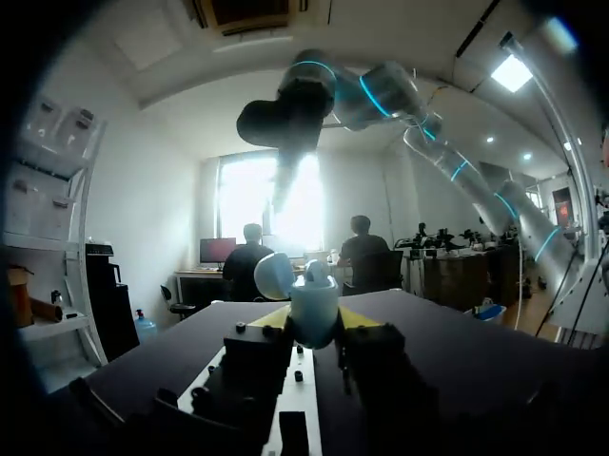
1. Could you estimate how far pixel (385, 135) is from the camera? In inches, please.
102 in
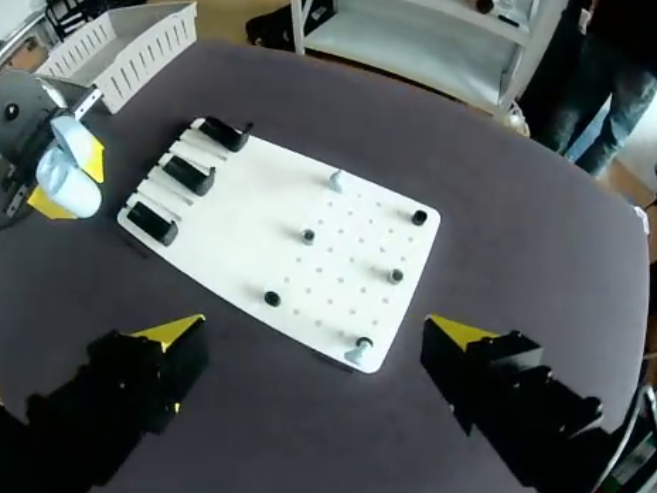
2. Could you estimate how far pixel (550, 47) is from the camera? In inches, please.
38 in
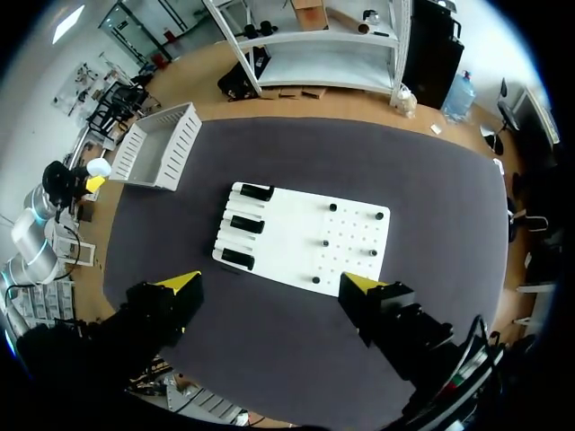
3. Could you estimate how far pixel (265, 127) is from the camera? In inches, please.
16 in
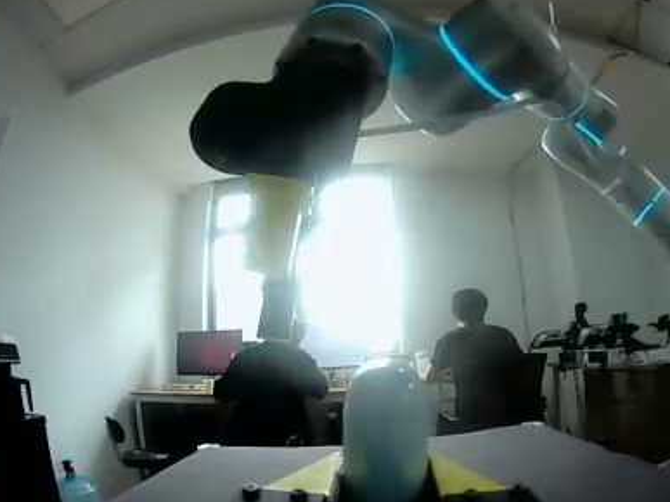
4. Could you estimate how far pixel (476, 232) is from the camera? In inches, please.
114 in
